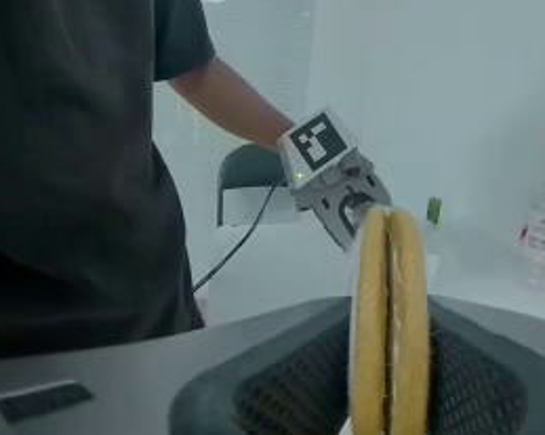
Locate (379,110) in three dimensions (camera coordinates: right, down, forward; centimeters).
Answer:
(34.4, -35.3, 97.0)

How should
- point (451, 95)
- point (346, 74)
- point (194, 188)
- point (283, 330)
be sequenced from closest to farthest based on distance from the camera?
point (283, 330), point (451, 95), point (346, 74), point (194, 188)

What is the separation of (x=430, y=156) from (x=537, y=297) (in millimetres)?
469

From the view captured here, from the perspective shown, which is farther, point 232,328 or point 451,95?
point 451,95

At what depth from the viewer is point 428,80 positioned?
73.1 centimetres

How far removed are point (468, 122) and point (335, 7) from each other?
922 mm

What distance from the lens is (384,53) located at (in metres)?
0.899

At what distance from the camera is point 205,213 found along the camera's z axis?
1663 millimetres

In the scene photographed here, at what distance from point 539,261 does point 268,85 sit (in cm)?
129.8

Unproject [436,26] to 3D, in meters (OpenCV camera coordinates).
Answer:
(0.414, -0.508, 0.661)

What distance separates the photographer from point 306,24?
50.51 inches

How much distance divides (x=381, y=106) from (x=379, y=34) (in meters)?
0.254

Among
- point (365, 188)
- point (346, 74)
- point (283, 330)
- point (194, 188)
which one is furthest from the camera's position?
point (194, 188)

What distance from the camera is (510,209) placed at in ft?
1.789

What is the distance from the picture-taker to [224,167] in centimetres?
143.6

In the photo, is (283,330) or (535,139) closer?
(283,330)

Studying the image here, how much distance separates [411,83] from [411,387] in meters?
0.909

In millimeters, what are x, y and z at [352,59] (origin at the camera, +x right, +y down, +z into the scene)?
(282, -604, 1097)

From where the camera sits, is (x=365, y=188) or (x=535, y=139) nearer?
(x=365, y=188)

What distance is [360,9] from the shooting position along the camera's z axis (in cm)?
99.4

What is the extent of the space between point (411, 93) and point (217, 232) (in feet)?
2.114

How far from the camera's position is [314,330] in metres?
0.094

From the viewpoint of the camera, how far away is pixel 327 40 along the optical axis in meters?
1.250
